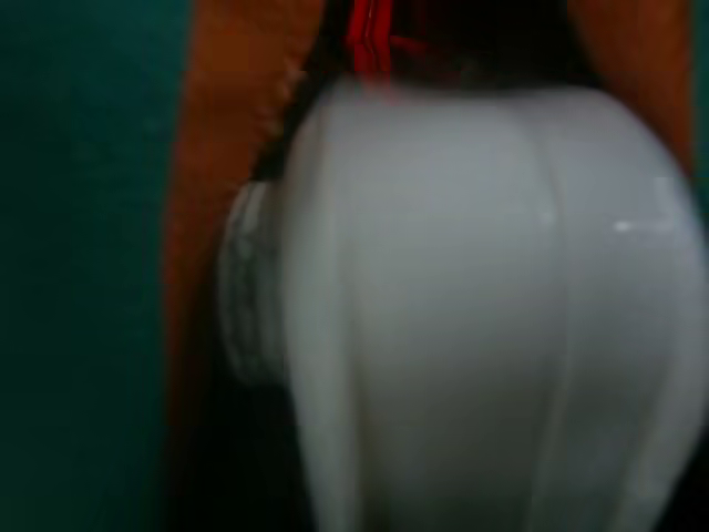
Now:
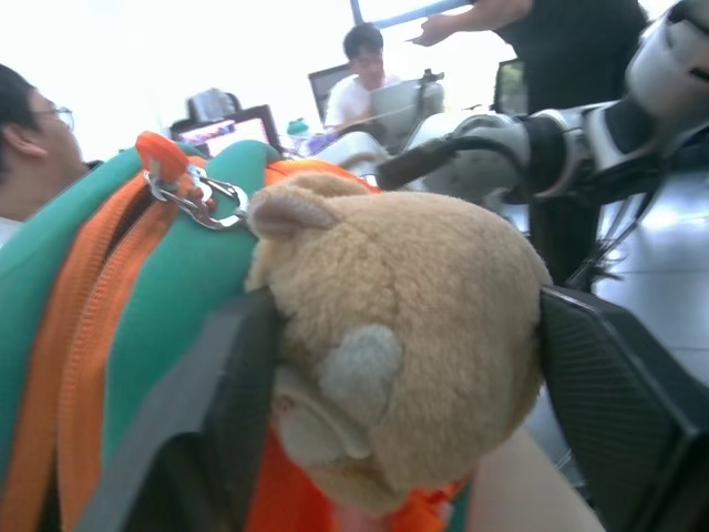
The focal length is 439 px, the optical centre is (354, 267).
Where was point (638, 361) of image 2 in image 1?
on the gripper
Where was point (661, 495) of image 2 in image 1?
on the gripper
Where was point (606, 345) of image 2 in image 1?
on the gripper
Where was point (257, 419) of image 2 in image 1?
on the gripper
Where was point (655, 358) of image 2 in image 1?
on the gripper
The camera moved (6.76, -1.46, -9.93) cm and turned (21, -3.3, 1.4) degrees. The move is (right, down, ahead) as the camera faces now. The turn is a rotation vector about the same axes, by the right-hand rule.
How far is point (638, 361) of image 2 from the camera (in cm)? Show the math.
Match in image 1: it moves with the camera, so can't triangulate
Depth by eye ≈ 6.7 cm
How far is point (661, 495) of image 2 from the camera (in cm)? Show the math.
Match in image 1: it moves with the camera, so can't triangulate
Depth by eye ≈ 6.1 cm
